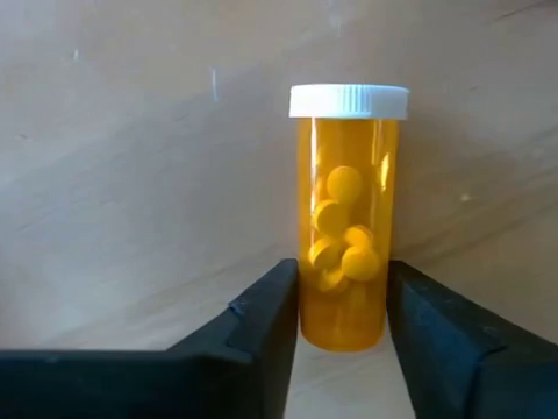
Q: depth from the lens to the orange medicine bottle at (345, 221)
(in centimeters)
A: Looks like 8.9 cm.
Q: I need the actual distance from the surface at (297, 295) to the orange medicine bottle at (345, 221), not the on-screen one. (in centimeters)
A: I get 2.1 cm.
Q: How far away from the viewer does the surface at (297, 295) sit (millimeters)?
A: Approximately 91 mm.
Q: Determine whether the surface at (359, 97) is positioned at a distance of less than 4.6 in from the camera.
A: yes
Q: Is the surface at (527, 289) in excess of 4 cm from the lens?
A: yes
